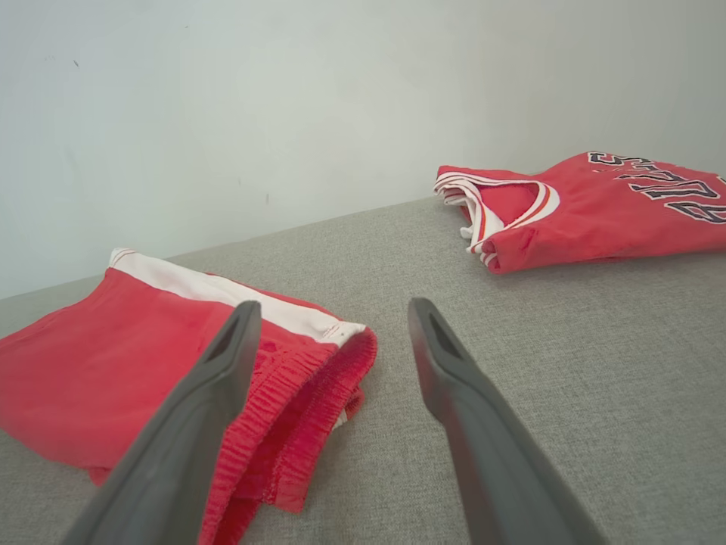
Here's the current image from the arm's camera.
Prompt: Estimate depth: the surface at (367, 507).
Response: 0.16 meters

Prompt: I want the one farther from the camera, the surface at (343, 30) or the surface at (268, 523).
Response: The surface at (343, 30)

Prompt: Between the surface at (639, 42) and the surface at (97, 257), which is at greater depth?
Response: The surface at (97, 257)

Prompt: Based on this photo, what's the distance between the surface at (367, 507) and the surface at (639, 42)?
Response: 0.68 meters

Prompt: What distance is the surface at (692, 89) from the camera at?
Response: 0.56 meters

Prompt: Find the distance between the surface at (451, 135) and the camera.
Response: 0.58 meters

Prompt: How far is it from the surface at (343, 30) over to the surface at (268, 523)?
Response: 0.56 meters

